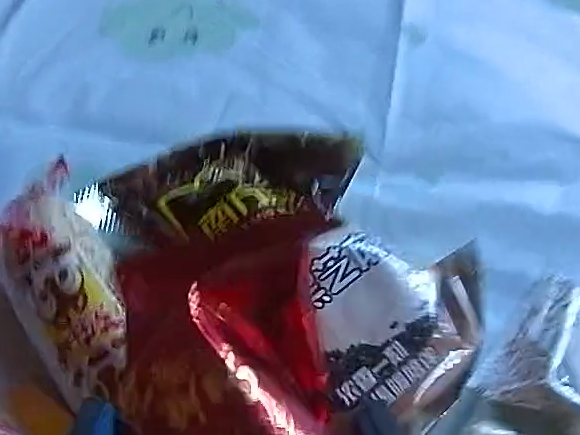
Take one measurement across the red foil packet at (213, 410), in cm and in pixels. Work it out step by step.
True size ~ 3.7 cm
Opposite edges: (127, 423), (324, 394)
Apparent size = sqrt((324 - 127)**2 + (423 - 394)**2) = 199 px
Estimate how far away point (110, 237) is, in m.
0.167
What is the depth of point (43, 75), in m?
0.233
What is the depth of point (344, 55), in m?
0.225
